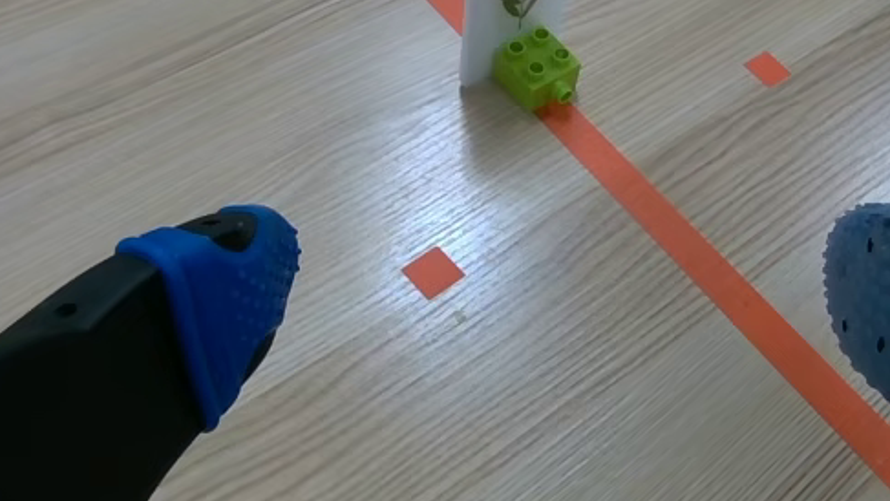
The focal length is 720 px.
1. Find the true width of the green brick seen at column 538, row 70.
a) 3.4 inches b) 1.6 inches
b
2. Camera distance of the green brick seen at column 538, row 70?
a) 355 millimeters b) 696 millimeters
a
